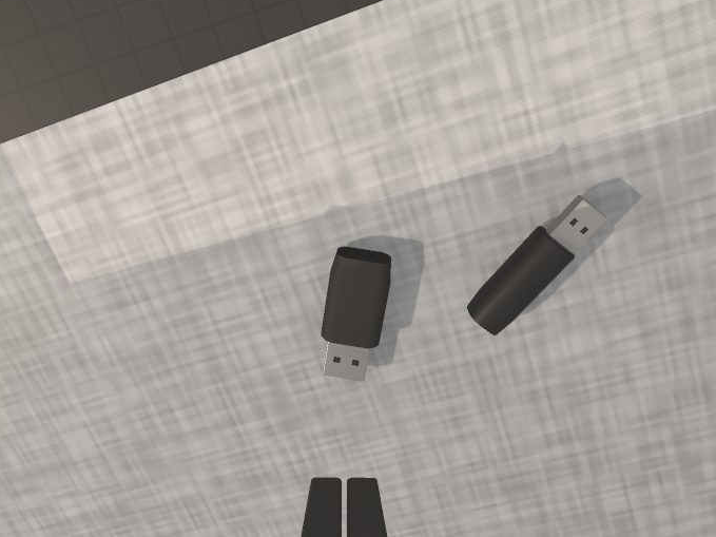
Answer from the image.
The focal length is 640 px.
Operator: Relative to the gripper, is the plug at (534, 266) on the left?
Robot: no
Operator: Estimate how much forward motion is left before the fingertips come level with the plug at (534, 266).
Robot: 7.2cm
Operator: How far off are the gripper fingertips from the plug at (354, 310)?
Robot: 7.5cm
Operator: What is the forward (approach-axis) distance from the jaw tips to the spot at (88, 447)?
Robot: 8.1cm
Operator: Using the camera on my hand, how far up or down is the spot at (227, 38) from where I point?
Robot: up: 5.2cm
